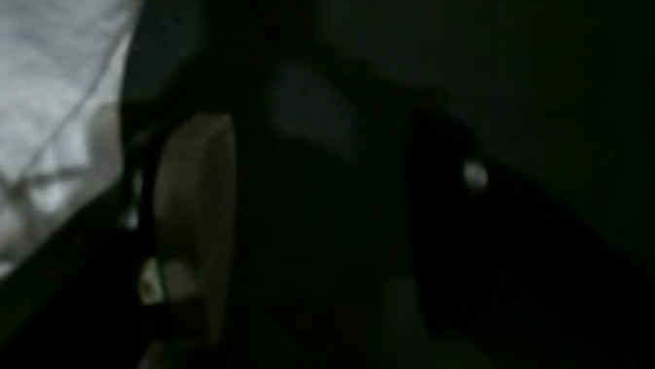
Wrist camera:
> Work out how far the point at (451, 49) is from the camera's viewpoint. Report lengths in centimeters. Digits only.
17.3
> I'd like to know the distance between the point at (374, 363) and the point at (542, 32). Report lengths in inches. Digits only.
5.1
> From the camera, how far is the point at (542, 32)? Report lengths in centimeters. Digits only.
18.1
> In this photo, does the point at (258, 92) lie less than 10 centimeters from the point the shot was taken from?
No
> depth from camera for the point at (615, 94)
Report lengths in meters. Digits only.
0.195
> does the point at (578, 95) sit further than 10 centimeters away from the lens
Yes
